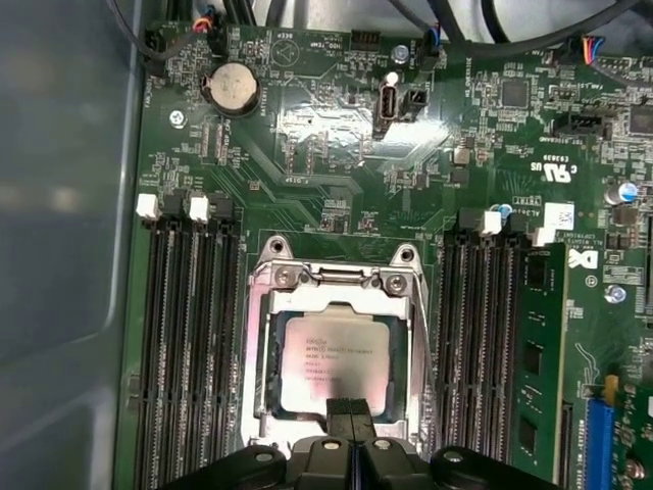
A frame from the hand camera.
Distance of the surface at (132, 450) from camera < 100 mm? Answer yes or no.

No

I want to know how far the surface at (607, 287) is from the camera. Tell me briefly.

Maybe 176 mm.

How far from the camera would you say the surface at (568, 18) is? Tell me briefly.

About 192 mm from the camera.

Estimate depth: the surface at (518, 382). Tell me briefly.

165 mm or so.

Could you estimate how far the surface at (553, 461) is from the camera? Tell me briefly.

About 141 mm.

I need the actual distance from the surface at (347, 198) to the surface at (132, 450), not the on-screen one. Tell me briefly.

Estimated: 140 mm.

Is the surface at (543, 283) nearer than 400 mm to the camera or not? Answer yes or no.

Yes

What's the distance to the surface at (347, 198) from the camera position? Tell me briefly.

Estimated at 175 mm.

